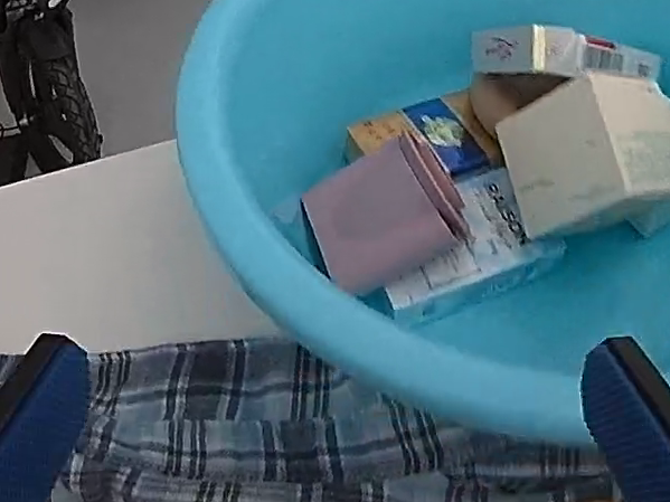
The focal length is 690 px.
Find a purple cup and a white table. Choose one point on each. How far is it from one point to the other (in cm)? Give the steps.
Purple cup: at (384, 220), depth ≈ 29.3 cm
White table: at (71, 226), depth ≈ 37.0 cm
Gap across the image ≈ 17.2 cm
Depth gap = 37.0 - 29.3 = 7.7 cm
Total distance = sqrt(gap across the image^2 + depth gap^2) = sqrt(17.2^2 + 7.7^2) = 18.8 cm
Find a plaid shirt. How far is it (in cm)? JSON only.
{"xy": [227, 494], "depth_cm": 24.9}
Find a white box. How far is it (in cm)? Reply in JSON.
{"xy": [596, 159], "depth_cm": 26.3}
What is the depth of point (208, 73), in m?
0.26
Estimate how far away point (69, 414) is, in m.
0.10
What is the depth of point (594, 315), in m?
0.30
